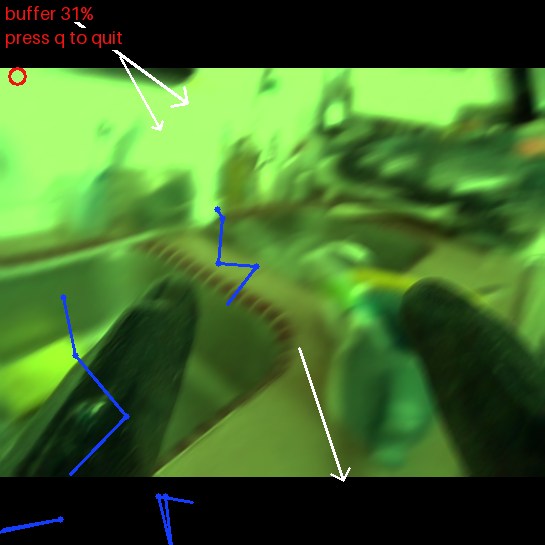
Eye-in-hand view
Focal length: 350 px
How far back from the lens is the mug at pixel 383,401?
19.9cm.
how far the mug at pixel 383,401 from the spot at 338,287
7.7cm.
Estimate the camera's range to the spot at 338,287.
23.5cm.
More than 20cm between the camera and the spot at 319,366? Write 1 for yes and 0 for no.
1
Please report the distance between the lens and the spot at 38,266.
40.8cm.
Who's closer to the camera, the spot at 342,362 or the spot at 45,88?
The spot at 342,362.
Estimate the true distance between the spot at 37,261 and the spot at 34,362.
12.9cm.
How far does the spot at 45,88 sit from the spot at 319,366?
46.5cm.
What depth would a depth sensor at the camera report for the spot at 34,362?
43.0cm.
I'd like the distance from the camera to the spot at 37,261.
41.1cm.
